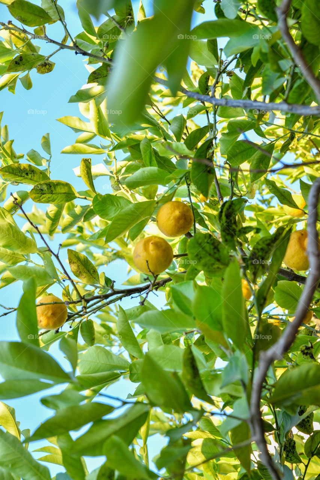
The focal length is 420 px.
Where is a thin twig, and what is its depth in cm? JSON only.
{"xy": [47, 245], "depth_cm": 75.3}
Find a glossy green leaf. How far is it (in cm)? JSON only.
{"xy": [71, 419], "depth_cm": 44.1}
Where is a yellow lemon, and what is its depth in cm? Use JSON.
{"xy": [297, 251], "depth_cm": 77.9}
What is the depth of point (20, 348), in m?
0.457
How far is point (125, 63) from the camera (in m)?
0.282
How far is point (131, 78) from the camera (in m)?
0.284
